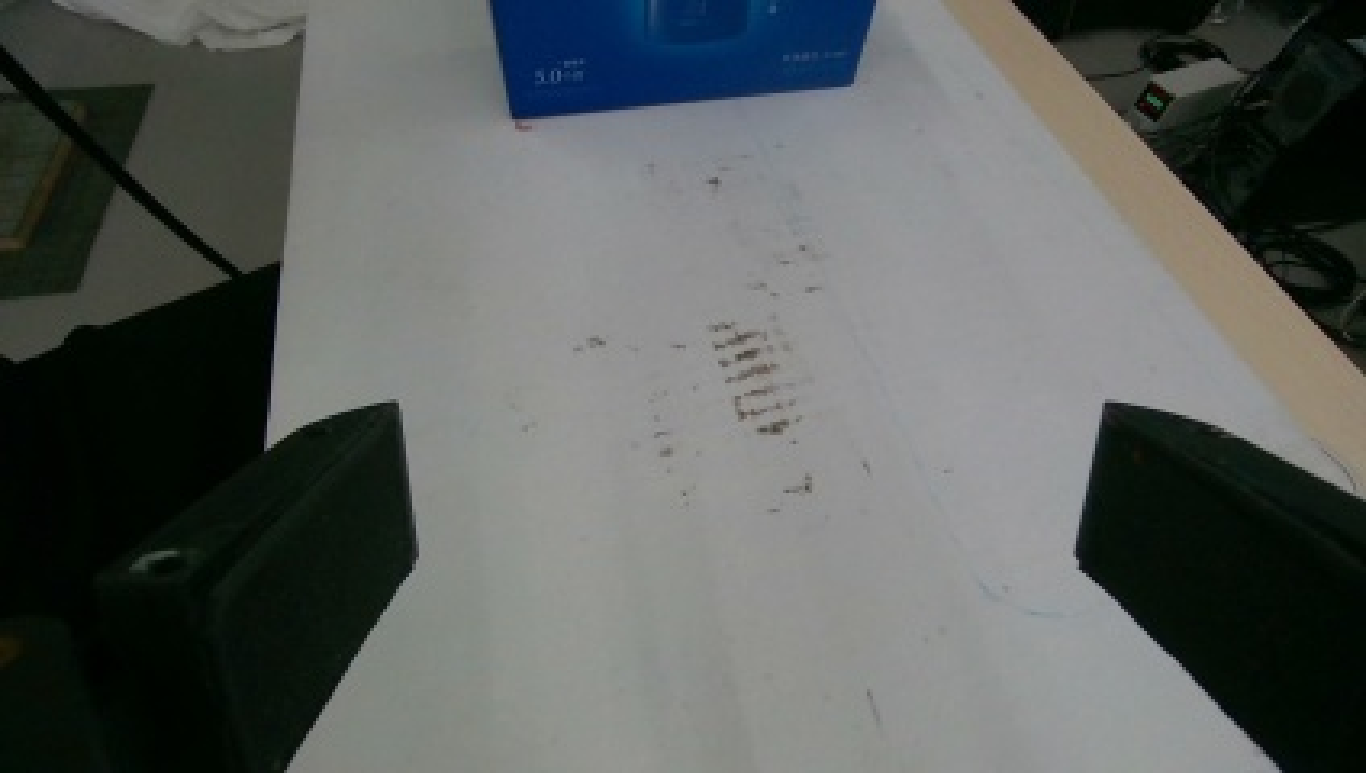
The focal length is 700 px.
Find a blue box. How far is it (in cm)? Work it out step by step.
Pixel: (600, 56)
Edges: (504, 59), (858, 59)
Span in the image = 858 - 504 = 354 px
Physical span ≈ 24.1 cm
Distance = focal length * physical span / span in the image = 700 * 24.1 / 354 = 47.7 cm
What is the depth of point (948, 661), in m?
0.286
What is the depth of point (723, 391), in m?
0.355
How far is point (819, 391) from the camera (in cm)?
35.8
